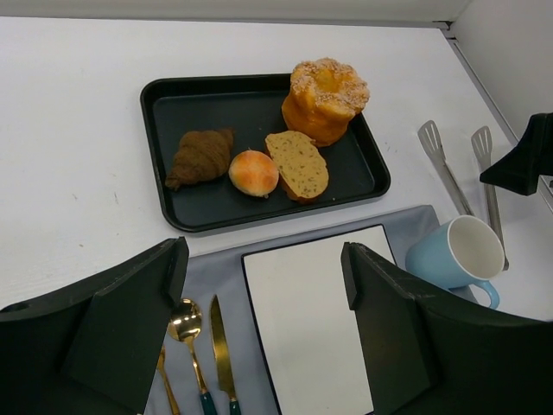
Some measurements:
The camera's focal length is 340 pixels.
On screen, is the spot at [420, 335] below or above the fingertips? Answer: below
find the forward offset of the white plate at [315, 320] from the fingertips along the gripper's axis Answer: 7.8cm
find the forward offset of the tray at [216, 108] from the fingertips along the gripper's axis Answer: 36.5cm
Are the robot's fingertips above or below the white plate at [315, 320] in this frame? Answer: above
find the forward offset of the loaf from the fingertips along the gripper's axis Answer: 34.0cm
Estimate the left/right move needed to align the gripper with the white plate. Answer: 5.3cm to the right
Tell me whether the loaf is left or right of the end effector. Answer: right
